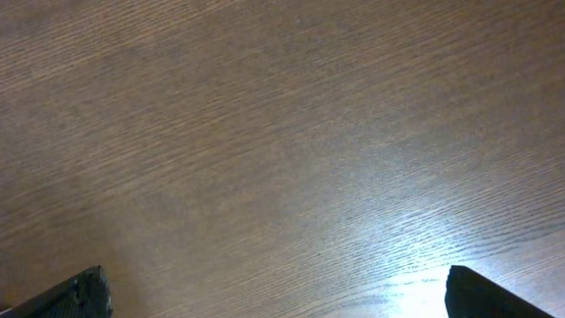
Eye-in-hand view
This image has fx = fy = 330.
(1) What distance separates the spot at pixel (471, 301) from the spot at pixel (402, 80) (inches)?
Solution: 8.5in.
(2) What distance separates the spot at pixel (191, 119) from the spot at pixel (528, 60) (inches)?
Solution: 10.9in.
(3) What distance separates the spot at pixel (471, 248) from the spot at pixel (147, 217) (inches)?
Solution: 11.0in.
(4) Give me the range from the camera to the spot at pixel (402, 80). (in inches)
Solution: 10.5in.
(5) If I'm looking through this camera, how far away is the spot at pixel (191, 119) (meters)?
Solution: 0.251m.
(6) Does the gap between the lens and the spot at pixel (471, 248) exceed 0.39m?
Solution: No.
